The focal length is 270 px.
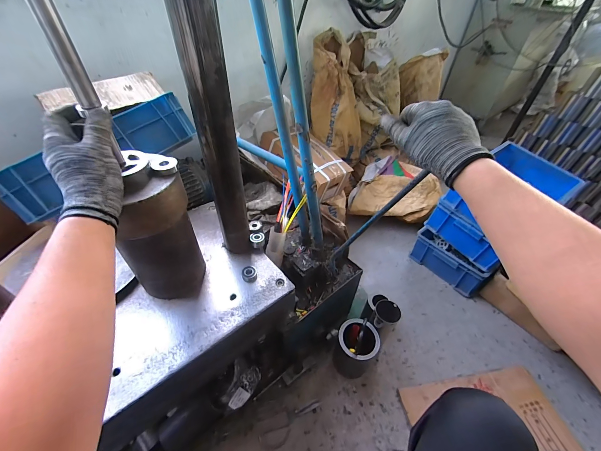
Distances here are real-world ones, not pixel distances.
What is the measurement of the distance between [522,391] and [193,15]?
4.173ft

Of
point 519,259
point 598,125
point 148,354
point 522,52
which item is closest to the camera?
point 519,259

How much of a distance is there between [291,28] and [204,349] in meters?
0.573

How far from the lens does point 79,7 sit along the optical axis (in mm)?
694

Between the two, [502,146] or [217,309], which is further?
[502,146]

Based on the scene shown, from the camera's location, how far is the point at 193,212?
2.449ft

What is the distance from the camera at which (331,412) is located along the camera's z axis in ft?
2.603

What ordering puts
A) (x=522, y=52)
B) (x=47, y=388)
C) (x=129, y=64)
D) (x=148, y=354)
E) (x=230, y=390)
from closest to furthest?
(x=47, y=388) → (x=148, y=354) → (x=230, y=390) → (x=129, y=64) → (x=522, y=52)

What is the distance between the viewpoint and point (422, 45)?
5.573 ft

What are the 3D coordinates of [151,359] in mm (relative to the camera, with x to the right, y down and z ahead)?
(-263, 236, 468)

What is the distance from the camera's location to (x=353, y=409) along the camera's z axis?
802 mm

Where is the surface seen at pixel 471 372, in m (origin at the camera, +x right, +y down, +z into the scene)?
(0.576, 0.495, 0.899)

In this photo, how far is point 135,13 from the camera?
0.759 meters

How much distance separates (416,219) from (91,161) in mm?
1274

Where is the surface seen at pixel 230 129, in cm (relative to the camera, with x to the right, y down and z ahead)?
(-11.9, -16.4, 45.6)

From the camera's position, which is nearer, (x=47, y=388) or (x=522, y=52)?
(x=47, y=388)

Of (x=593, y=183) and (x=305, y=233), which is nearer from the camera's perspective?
(x=305, y=233)

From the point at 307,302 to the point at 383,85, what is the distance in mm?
1131

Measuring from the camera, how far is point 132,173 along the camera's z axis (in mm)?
404

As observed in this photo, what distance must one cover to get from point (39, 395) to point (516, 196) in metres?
0.449

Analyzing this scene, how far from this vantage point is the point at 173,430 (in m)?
0.682

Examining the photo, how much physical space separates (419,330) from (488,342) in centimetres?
25.0

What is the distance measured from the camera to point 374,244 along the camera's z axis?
1.267 m
